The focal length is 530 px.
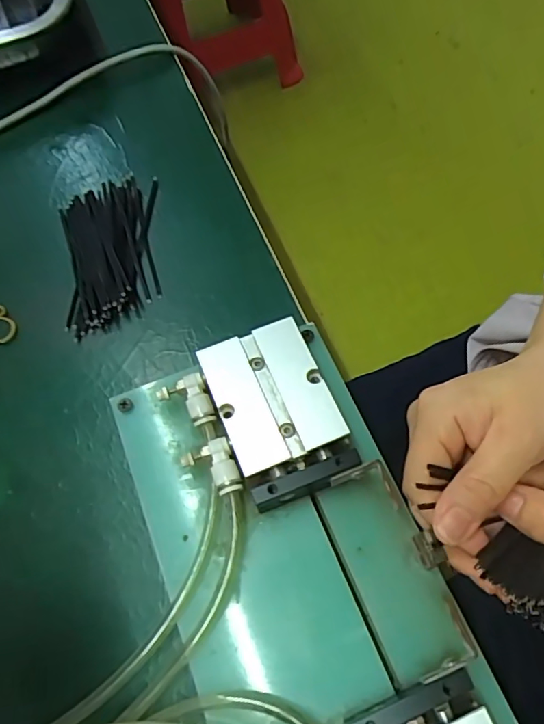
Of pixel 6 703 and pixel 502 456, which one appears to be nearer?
pixel 502 456

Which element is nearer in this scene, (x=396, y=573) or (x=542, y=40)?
(x=396, y=573)

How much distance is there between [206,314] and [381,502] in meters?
0.154

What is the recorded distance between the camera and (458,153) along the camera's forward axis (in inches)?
59.94

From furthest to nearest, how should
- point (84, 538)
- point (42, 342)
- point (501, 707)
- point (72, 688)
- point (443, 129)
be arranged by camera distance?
point (443, 129) > point (42, 342) > point (84, 538) > point (72, 688) > point (501, 707)

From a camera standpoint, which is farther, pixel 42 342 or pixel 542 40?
pixel 542 40

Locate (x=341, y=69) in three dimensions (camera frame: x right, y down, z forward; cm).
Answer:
(20.5, -84.8, 159.1)

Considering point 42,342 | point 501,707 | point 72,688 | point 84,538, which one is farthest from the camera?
point 42,342

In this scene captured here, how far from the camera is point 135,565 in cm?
26.3

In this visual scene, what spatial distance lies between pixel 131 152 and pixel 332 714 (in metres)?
0.362

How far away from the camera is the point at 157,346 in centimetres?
31.6

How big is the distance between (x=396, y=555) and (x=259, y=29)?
4.712 ft

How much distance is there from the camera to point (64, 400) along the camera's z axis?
0.310m

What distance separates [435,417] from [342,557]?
79 mm

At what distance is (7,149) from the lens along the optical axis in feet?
1.301

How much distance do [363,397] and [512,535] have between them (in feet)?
1.047

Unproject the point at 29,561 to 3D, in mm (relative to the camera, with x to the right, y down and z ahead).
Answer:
(-124, 103, 272)

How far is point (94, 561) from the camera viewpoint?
10.52 inches

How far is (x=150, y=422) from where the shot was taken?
281 millimetres

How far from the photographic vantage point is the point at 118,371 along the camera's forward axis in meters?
0.312

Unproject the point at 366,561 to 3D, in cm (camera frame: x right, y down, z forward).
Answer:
(4.5, 9.4, 23.9)

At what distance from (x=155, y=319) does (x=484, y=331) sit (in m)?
0.294

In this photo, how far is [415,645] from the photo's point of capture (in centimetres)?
22.1
